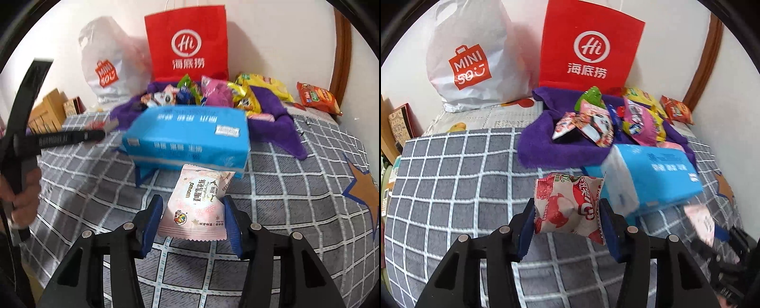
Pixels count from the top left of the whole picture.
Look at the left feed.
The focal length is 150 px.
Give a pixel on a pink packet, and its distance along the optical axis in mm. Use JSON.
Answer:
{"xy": [198, 203], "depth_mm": 106}

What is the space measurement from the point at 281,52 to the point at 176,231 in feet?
1.922

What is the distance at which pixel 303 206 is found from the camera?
13.9 centimetres

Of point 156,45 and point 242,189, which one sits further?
point 156,45

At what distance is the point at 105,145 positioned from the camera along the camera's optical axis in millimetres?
255

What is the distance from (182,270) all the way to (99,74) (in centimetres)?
56.8

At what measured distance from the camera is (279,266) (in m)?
0.096

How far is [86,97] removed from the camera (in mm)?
604

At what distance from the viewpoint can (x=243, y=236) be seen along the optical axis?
6.9 centimetres

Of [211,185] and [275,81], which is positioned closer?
[211,185]

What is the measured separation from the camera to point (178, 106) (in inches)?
8.09

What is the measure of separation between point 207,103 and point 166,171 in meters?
0.149

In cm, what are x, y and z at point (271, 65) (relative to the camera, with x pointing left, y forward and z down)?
(-28.0, 37.9, -33.8)

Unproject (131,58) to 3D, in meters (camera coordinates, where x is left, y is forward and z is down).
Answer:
(0.189, 0.341, -0.317)

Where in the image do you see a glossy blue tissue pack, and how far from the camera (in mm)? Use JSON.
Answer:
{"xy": [189, 142], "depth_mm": 153}

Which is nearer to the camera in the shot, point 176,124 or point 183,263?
point 183,263

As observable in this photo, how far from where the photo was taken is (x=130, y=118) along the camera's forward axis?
25.6 cm

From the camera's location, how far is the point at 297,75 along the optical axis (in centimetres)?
37.0

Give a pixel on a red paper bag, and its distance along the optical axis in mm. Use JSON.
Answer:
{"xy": [189, 42], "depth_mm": 303}

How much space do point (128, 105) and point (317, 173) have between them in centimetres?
38.7
